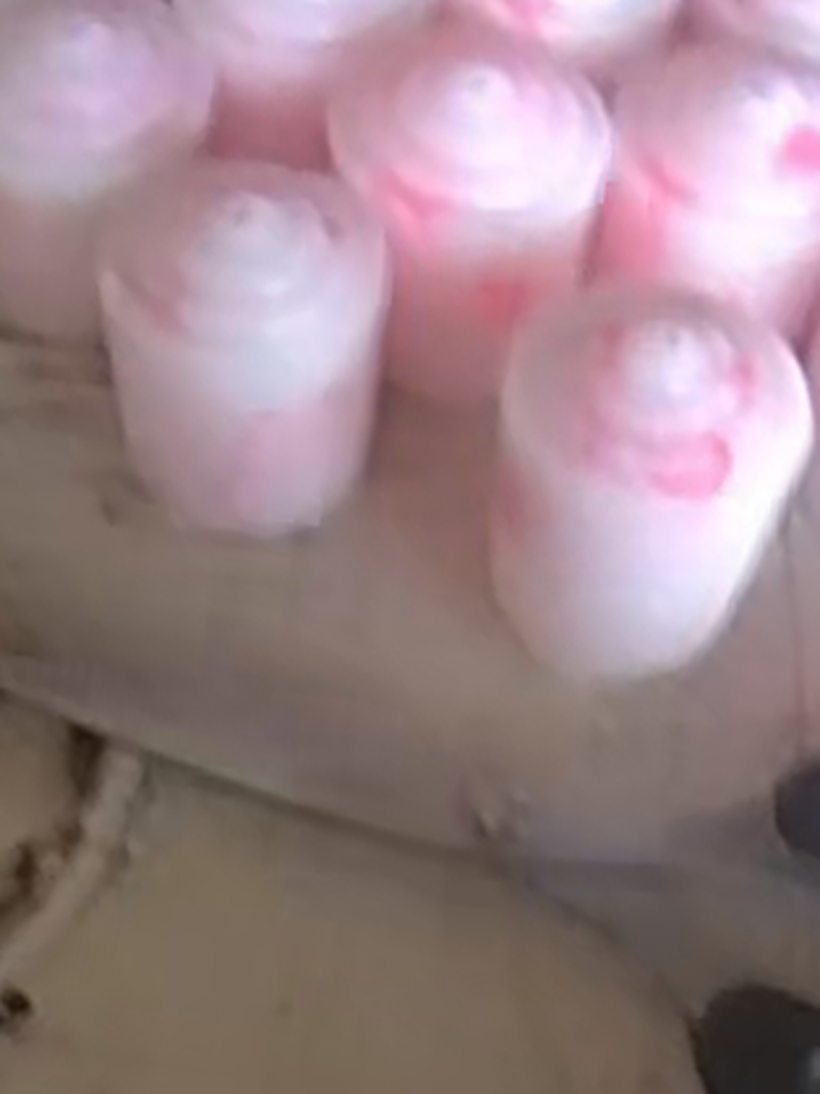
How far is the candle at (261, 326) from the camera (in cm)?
28.9
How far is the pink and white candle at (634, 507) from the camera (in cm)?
27.4
